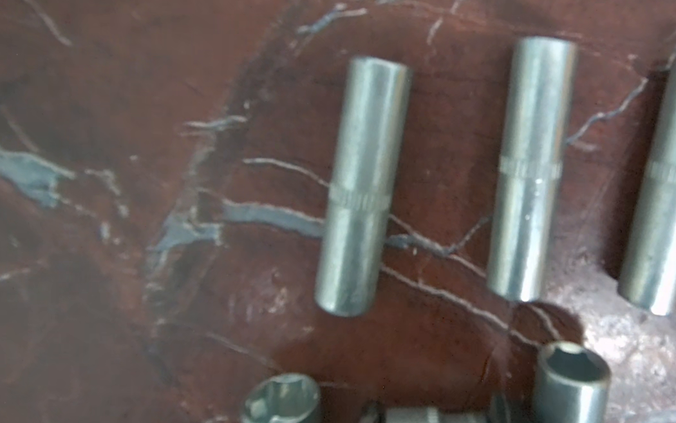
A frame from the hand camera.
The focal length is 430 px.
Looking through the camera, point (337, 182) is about 82 millimeters away.
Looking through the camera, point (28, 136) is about 102 millimeters away.
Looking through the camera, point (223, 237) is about 100 millimeters away.
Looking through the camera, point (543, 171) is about 73 millimeters away.
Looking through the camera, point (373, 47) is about 83 millimeters away.
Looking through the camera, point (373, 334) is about 99 millimeters away.
